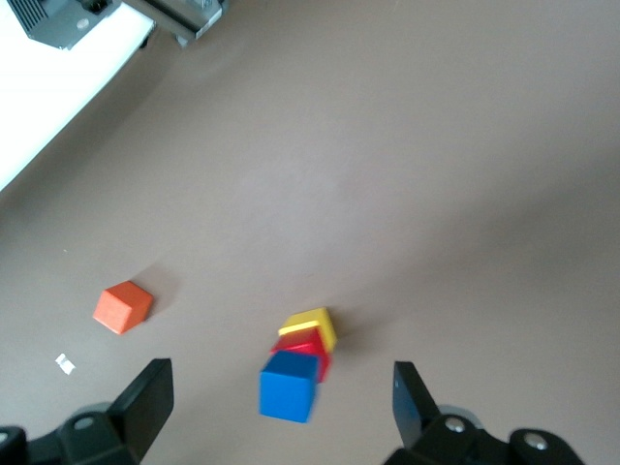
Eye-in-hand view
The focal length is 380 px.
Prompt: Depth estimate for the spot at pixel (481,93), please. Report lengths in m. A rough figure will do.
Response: Approx. 0.41 m

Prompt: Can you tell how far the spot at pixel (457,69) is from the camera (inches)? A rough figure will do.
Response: Approx. 16 in

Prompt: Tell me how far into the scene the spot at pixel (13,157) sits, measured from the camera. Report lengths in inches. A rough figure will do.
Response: Approx. 21 in

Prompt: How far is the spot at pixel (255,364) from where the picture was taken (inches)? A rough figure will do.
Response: Approx. 21 in

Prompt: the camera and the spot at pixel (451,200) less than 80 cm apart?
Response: Yep

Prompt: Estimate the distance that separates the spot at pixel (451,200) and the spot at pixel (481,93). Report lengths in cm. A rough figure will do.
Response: Approx. 12 cm

